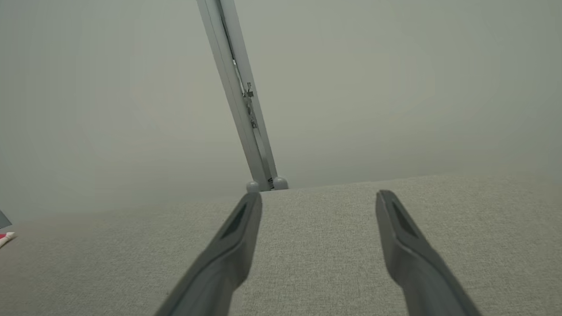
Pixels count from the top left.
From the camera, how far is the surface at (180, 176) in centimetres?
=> 83.7
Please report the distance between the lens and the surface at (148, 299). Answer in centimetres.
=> 30.7
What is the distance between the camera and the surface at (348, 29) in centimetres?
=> 59.0
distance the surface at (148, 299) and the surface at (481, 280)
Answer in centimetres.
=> 33.9
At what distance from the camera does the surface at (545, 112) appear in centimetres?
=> 56.0
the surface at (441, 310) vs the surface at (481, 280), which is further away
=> surface at (481, 280)
